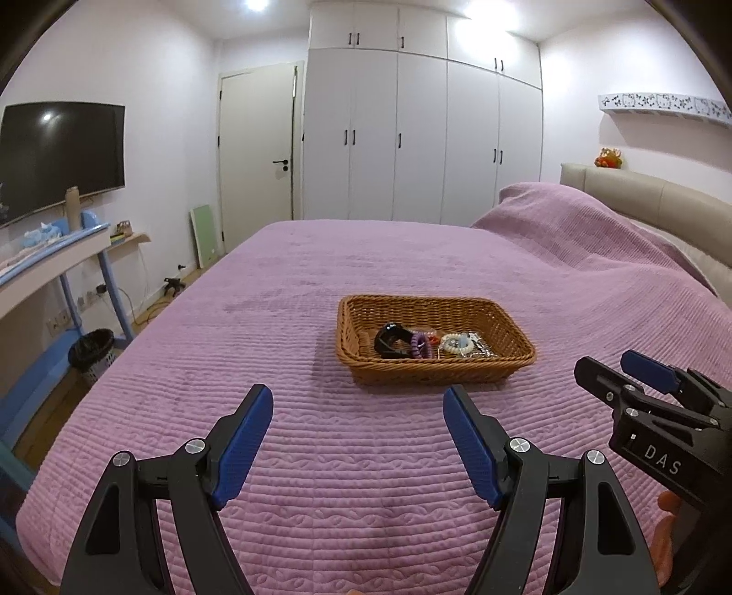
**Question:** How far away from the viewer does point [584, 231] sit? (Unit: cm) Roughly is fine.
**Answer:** 94

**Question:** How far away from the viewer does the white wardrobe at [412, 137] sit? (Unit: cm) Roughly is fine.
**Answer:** 188

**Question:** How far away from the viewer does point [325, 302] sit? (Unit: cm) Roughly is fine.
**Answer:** 59

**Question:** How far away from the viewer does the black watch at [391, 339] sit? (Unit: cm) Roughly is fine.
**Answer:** 42

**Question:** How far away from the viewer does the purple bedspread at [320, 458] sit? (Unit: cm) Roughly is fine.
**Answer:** 27

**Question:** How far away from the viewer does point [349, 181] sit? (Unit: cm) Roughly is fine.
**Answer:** 205

